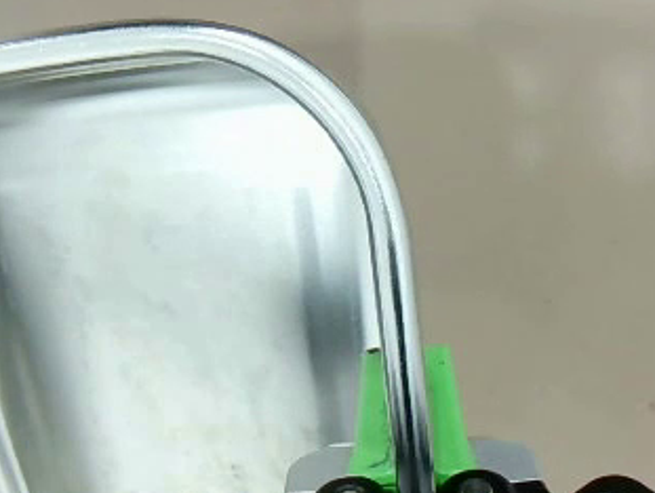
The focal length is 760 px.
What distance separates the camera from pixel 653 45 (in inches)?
10.78

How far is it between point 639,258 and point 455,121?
92 millimetres

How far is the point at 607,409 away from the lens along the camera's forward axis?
300mm

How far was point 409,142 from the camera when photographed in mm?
308

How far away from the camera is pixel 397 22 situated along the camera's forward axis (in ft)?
0.991

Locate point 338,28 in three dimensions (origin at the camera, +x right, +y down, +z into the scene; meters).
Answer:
(0.003, -0.090, 0.310)

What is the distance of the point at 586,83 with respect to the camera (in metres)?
0.284

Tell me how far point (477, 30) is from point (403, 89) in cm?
3.8

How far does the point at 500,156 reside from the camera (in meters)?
0.298

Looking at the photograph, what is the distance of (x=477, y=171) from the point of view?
302 mm

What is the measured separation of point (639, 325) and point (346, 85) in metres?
0.155

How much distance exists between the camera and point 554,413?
30.7 cm

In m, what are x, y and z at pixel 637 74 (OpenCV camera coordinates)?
(0.120, -0.068, 0.278)

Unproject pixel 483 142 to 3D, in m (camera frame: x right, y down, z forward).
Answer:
(0.062, -0.042, 0.300)

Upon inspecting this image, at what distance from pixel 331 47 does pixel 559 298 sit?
139mm

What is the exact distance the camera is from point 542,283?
301 mm
